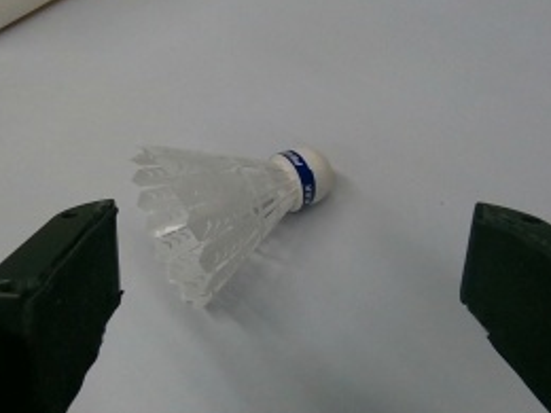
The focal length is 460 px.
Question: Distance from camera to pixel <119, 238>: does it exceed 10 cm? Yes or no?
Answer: yes

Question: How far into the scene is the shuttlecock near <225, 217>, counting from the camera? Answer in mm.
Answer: 159 mm

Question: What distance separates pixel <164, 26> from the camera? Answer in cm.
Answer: 30.1 cm

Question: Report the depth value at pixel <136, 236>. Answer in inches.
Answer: 8.1 in

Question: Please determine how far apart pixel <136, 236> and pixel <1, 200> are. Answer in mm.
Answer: 83 mm

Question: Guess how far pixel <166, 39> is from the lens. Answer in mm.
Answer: 292 mm

